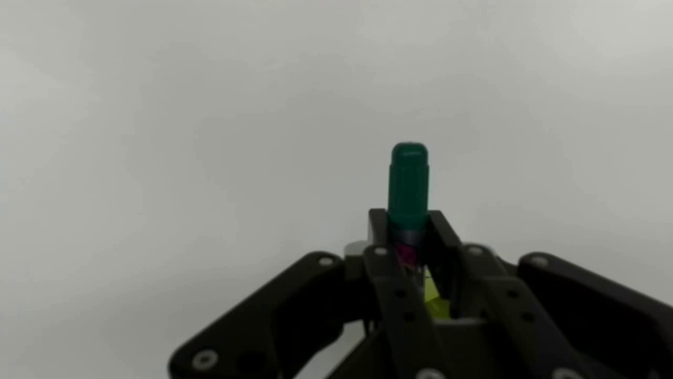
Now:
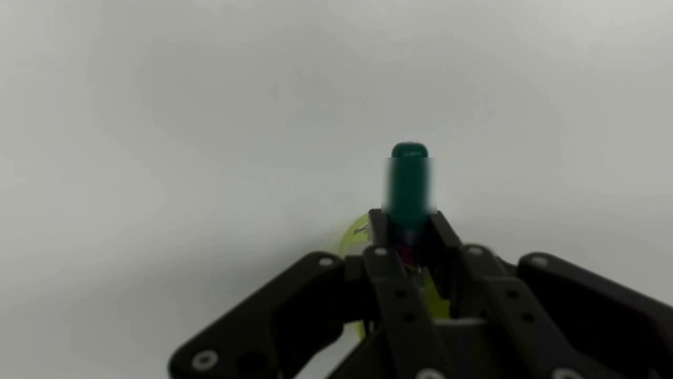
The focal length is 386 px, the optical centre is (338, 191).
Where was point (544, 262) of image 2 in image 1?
on the gripper
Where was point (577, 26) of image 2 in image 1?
[577, 88]
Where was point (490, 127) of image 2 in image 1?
[503, 179]
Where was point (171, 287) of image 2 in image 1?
hidden
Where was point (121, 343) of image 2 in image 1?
hidden
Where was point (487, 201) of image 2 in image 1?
[504, 245]
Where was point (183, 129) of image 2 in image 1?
[234, 190]
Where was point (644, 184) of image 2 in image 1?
[653, 226]
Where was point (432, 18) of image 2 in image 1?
[447, 88]
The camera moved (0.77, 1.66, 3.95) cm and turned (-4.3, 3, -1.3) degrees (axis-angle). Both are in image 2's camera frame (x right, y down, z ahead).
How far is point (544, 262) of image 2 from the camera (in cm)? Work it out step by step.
In image 1: it moves with the camera, so can't triangulate
Depth by eye ~ 11.9 cm
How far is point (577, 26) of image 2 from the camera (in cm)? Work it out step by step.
In image 1: (577, 88)
Lens distortion: small
Corrected for the turn = (577, 88) rotated by (4.3, -3, 1.3) degrees = (557, 65)
Parallax in y = 65 - 26 = 39 px
Pixels from centre = 65 - 191 = -126 px
Depth = (focal length * move down - pixels from centre * move ahead) / parallax = (386 * 1.66 - (-126) * 3.95) / 39 = (640.76 - (-497.7)) / 39 = 1138.46 / 39 = 29.2 cm
